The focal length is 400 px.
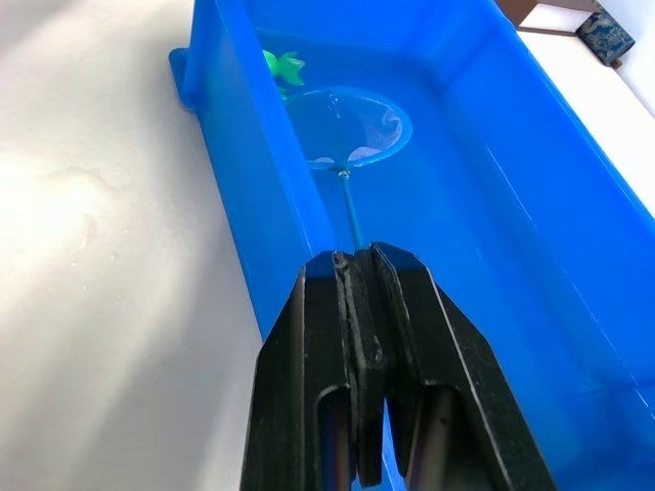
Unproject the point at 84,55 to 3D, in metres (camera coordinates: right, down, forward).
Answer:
(-0.133, -0.103, 0.218)

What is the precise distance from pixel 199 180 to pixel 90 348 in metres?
0.093

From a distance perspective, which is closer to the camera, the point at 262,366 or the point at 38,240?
the point at 262,366

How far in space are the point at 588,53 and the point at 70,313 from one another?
707 mm

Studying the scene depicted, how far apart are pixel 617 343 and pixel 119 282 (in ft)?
0.876

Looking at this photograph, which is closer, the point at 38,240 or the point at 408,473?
the point at 408,473

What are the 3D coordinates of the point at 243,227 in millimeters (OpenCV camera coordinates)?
(-37, -7, 181)

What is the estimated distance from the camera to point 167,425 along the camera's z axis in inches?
5.80

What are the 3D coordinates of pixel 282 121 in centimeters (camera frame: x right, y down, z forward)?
(-1.5, -4.2, 13.8)

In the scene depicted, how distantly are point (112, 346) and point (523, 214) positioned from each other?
0.815 ft

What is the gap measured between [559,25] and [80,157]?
0.625 m

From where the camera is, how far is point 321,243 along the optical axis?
115mm

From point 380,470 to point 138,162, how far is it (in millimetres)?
183

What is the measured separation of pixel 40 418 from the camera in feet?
0.441

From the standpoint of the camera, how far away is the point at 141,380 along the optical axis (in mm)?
152

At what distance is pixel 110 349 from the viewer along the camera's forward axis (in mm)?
153

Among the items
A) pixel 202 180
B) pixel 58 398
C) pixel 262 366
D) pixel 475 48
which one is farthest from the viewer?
pixel 475 48

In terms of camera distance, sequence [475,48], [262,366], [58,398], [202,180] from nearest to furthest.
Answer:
1. [262,366]
2. [58,398]
3. [202,180]
4. [475,48]

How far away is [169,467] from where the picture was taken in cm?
14.1

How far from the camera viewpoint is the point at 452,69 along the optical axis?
295 millimetres

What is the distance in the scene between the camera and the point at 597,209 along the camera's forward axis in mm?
233

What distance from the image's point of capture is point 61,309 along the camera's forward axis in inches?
6.05
